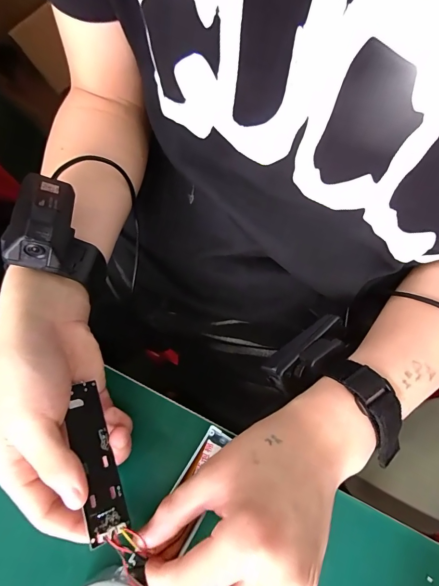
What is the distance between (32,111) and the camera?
1114mm

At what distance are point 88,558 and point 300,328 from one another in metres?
0.250

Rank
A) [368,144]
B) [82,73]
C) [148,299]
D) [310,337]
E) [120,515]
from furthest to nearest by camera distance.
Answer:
[148,299]
[82,73]
[310,337]
[368,144]
[120,515]

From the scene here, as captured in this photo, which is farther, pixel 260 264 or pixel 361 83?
pixel 260 264

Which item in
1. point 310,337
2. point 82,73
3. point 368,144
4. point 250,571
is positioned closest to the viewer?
point 250,571

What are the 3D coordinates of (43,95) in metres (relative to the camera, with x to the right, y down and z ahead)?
(-0.573, -0.642, 1.142)

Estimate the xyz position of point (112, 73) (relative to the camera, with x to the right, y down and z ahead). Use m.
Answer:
(-0.088, -0.181, 0.290)

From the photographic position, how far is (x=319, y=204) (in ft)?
0.975

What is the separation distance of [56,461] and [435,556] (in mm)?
262

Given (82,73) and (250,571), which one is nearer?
(250,571)

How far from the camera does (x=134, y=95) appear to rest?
1.054 ft

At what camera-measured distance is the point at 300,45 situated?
0.201 meters

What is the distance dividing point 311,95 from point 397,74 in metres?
0.053

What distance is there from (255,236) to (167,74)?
13.8 centimetres

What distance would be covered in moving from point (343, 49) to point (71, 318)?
229 millimetres

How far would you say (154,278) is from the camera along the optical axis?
0.358 metres

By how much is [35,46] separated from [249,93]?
3.539 feet

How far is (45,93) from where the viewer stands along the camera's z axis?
1145 millimetres

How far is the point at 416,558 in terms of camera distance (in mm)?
239

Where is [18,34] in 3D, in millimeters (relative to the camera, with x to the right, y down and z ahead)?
(-553, -711, 969)

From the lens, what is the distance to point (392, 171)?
242 millimetres

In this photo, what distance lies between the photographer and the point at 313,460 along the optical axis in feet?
0.653

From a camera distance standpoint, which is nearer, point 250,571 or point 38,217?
point 250,571
